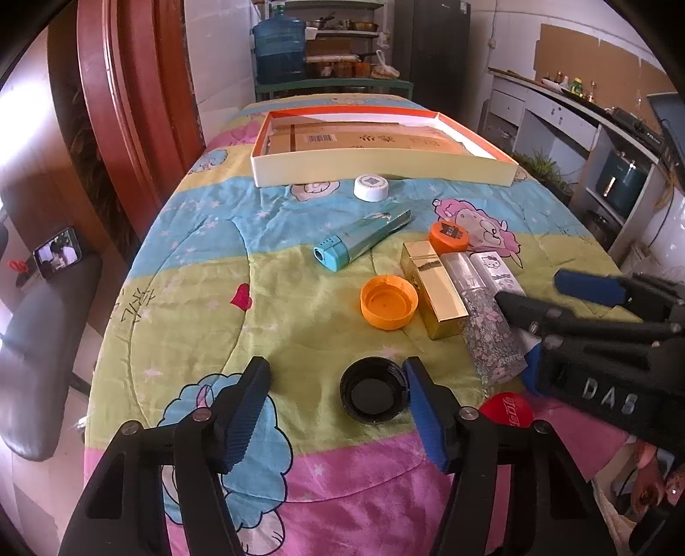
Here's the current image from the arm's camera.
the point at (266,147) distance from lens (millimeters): 287
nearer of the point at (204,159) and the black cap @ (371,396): black cap @ (371,396)
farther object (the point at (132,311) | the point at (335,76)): point at (335,76)
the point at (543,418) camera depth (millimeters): 98
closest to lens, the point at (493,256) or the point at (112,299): point at (493,256)
